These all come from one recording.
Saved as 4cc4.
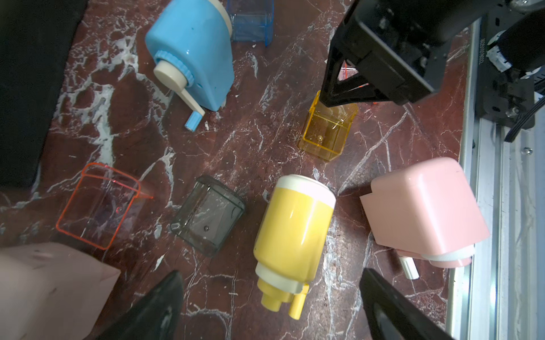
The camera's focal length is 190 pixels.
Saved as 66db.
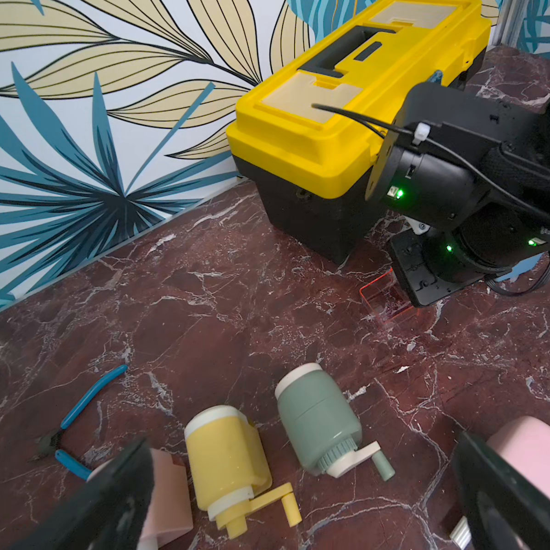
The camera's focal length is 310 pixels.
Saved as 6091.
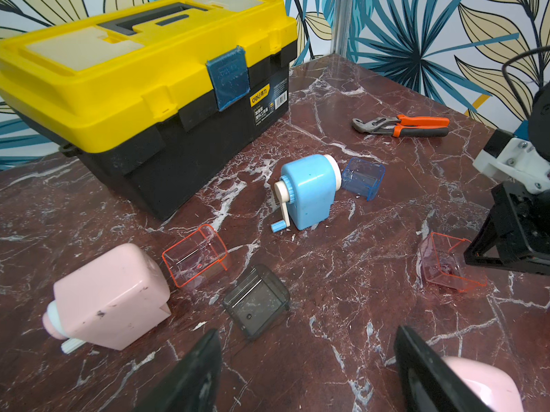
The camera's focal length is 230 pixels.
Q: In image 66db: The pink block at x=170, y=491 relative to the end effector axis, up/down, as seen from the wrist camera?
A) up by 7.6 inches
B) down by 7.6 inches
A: B
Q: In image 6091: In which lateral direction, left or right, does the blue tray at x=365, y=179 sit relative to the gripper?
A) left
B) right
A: B
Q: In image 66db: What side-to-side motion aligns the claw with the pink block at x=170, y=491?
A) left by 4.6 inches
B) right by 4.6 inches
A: A
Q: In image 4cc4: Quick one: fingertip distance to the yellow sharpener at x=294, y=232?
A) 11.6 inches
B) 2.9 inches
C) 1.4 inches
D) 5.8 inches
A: C
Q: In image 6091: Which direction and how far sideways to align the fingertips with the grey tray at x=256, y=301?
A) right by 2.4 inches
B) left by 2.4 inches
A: B
